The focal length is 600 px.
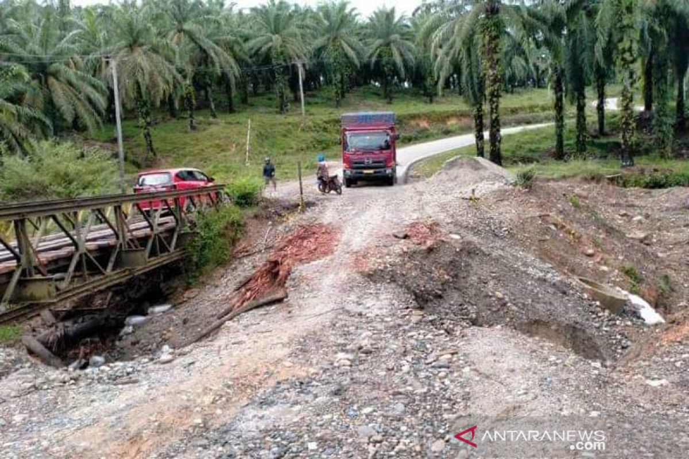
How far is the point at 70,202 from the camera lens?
1005 centimetres

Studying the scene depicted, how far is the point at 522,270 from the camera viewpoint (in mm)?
13094

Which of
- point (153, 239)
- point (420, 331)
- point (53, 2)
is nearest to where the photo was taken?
point (420, 331)

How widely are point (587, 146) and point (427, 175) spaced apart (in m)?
14.2

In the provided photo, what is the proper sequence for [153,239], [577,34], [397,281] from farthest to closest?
[577,34] → [153,239] → [397,281]

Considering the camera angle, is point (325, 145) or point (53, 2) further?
point (53, 2)

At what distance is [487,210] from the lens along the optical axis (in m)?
16.9

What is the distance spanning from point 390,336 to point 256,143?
114 ft

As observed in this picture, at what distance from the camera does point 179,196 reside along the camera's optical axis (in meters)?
14.2

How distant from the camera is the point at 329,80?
66875mm

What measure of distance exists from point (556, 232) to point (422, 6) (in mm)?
18289

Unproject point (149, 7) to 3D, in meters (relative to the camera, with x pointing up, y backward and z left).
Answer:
(14.89, -40.38, 13.08)

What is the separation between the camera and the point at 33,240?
35.3 ft

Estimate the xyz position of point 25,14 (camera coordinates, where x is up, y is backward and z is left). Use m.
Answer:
(14.18, -39.69, 21.04)

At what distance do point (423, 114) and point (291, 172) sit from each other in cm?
2691

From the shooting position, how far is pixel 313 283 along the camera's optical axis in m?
11.4

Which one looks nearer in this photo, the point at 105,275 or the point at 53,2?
the point at 105,275

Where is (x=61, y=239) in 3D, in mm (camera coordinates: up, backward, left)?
(-205, -12258, 5760)

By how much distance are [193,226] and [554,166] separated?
20302 mm

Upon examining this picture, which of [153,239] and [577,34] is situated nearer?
[153,239]

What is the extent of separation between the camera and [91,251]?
11.6 meters

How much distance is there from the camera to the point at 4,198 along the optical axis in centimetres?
2409

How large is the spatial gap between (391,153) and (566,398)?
1760cm
